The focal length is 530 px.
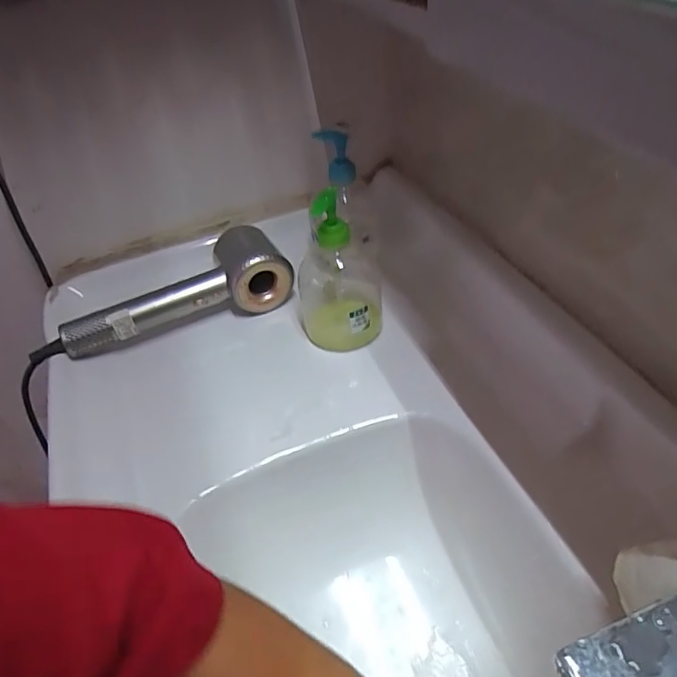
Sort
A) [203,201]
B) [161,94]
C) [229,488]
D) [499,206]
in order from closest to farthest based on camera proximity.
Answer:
[229,488]
[161,94]
[499,206]
[203,201]

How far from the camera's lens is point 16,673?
210 mm

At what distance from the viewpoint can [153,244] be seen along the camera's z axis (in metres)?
0.69

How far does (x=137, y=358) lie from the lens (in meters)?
0.61

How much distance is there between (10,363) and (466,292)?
61.6 centimetres

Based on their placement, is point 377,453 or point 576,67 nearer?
point 377,453

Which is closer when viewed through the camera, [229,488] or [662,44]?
[229,488]

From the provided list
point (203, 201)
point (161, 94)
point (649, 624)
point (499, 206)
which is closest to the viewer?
point (649, 624)

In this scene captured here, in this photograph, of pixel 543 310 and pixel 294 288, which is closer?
pixel 543 310

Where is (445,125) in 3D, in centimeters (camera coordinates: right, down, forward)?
(12.4, -24.7, 61.0)

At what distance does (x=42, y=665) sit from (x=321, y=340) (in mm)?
381

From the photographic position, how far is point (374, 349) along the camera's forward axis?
0.64 m

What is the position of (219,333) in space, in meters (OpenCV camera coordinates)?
(-0.141, -0.006, 0.625)

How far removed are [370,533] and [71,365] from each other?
0.37 metres

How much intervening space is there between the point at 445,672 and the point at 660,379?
36.0 cm

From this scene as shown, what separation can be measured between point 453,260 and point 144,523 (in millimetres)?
412

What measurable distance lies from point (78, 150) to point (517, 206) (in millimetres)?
647

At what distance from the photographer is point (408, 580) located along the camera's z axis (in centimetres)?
47.6

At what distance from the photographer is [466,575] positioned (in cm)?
46.2

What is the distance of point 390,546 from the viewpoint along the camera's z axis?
0.48 m

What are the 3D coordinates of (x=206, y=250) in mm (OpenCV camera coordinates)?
(-171, -114, 683)

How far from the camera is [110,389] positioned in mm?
613

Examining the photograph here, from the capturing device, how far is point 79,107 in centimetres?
68.2
